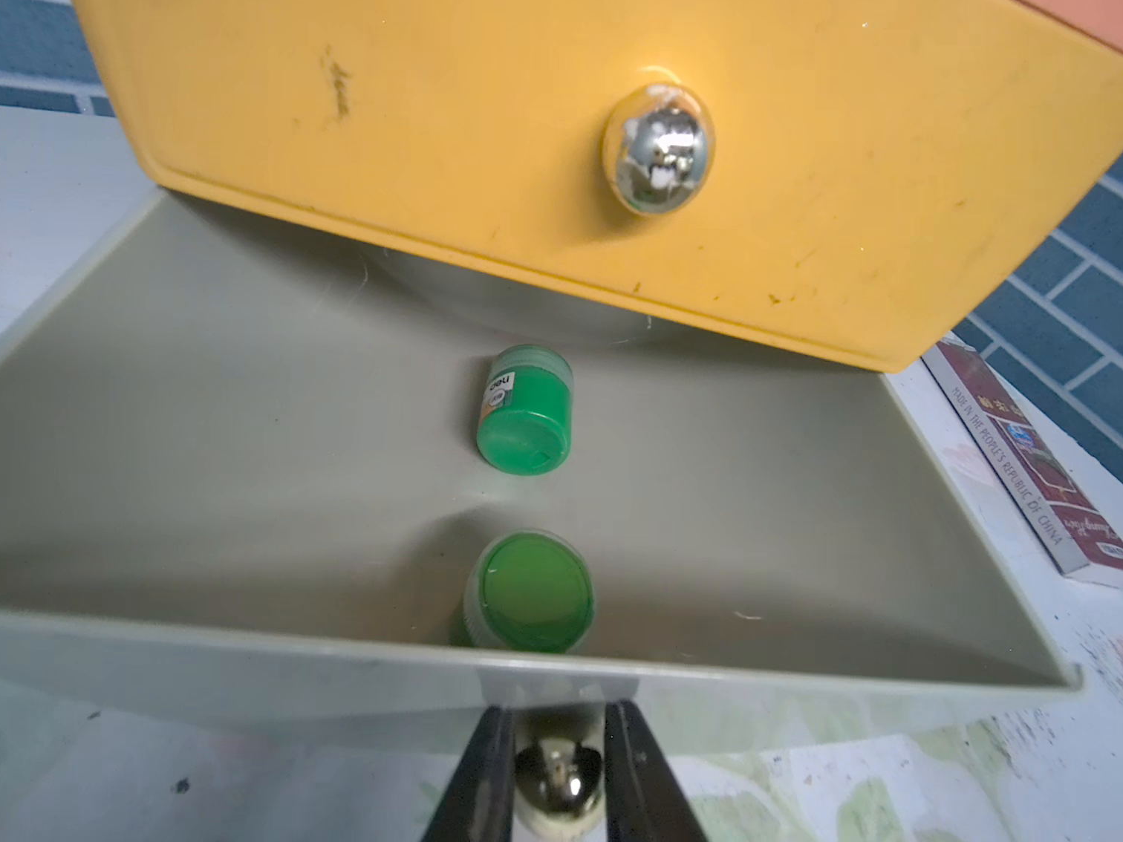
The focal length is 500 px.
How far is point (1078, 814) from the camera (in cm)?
20.0
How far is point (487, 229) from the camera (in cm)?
11.4
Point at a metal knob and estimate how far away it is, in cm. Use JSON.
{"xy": [559, 788], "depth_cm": 8.6}
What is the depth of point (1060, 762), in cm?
21.3
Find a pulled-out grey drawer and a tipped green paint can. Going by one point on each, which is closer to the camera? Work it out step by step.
Pulled-out grey drawer: pixel (173, 428), depth ≈ 11.8 cm
Tipped green paint can: pixel (526, 413), depth ≈ 15.6 cm
Comparison: 11.8 < 15.6
Closer to the camera: pulled-out grey drawer
